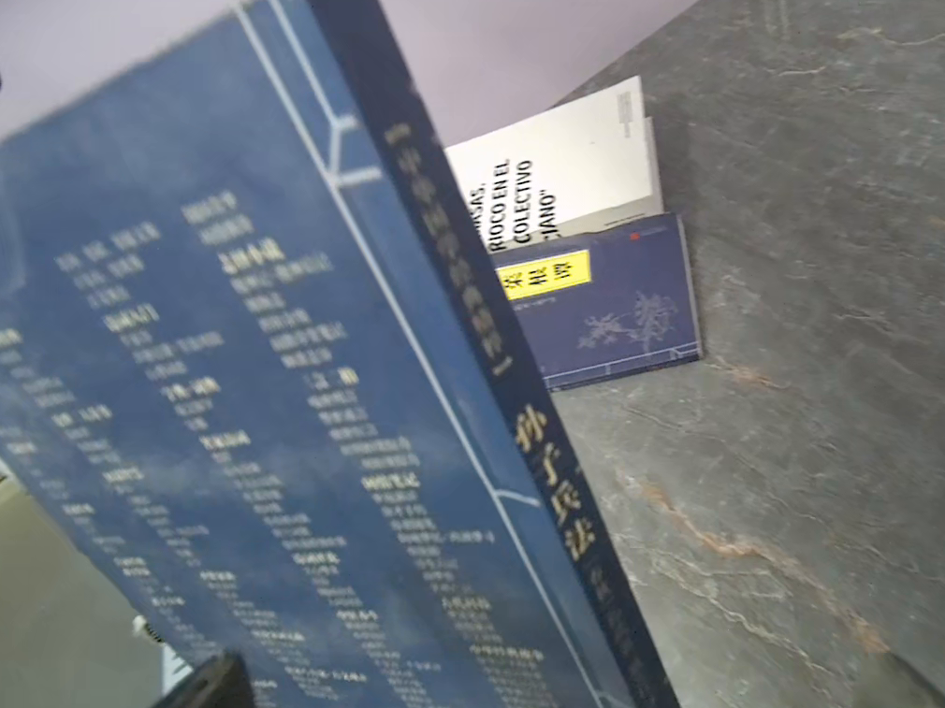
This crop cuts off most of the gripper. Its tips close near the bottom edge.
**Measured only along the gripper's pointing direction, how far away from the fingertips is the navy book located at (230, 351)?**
About 2.4 cm along the axis.

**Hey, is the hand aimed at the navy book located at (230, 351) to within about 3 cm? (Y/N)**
N

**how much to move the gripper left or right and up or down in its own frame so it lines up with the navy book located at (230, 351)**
It's 4.7 cm left and 4.2 cm up.

